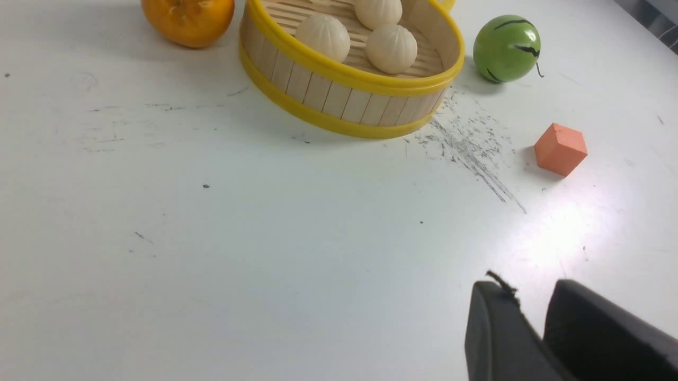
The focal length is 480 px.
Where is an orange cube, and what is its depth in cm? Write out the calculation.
Position in the image: (561, 151)
Endpoints: (552, 171), (569, 128)
Span in pixels = sqrt((569 - 552)**2 + (171 - 128)**2) = 46 px
Real span ~ 4.9 cm
Depth = focal length * real span / span in pixels = 480 * 4.9 / 46 = 51.1 cm
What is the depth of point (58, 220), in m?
0.313
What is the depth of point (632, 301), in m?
0.425
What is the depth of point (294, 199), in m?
0.381
